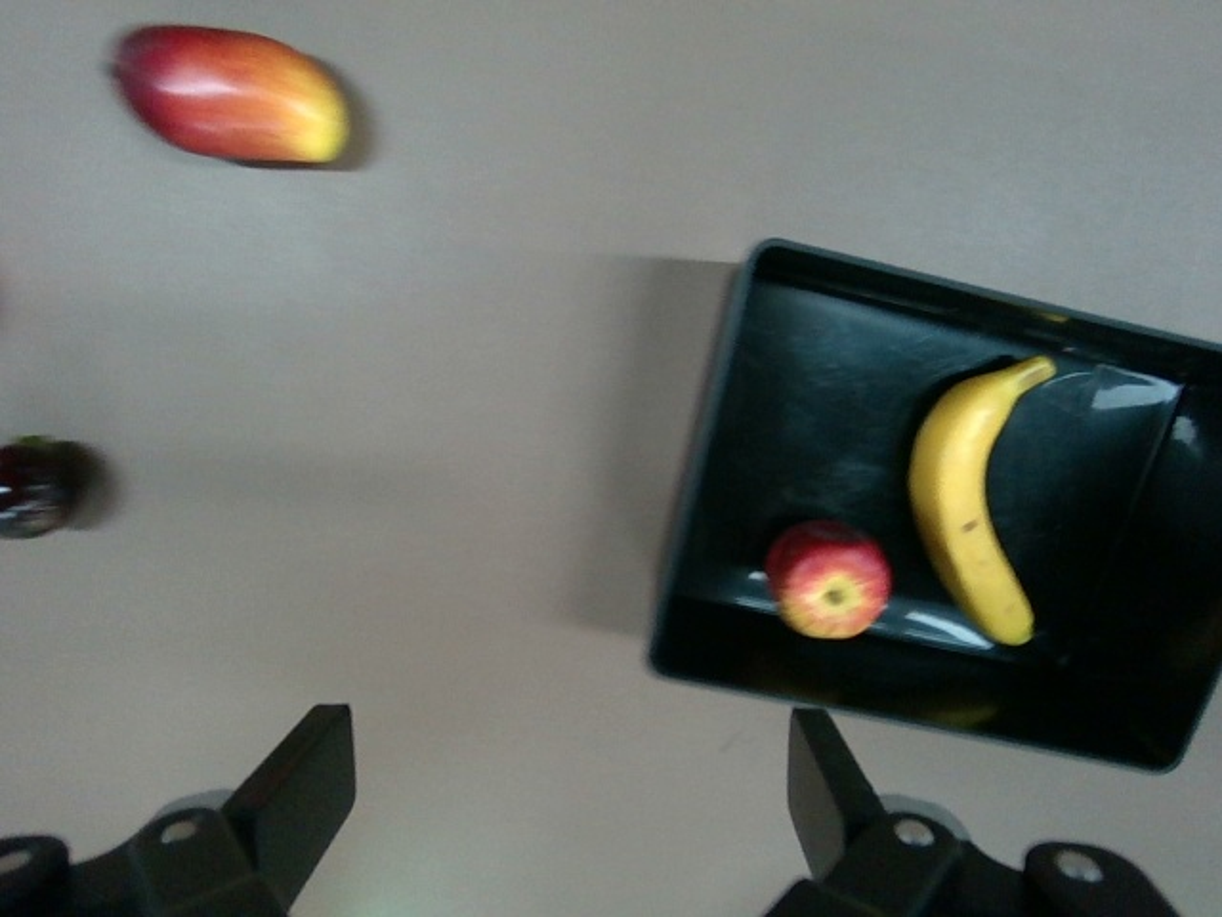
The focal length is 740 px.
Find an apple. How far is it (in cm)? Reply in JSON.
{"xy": [829, 572], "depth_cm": 43.6}
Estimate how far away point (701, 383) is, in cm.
47.1
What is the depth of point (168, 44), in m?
0.37
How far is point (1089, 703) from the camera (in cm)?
48.4
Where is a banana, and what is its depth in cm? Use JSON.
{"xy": [957, 438], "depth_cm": 44.9}
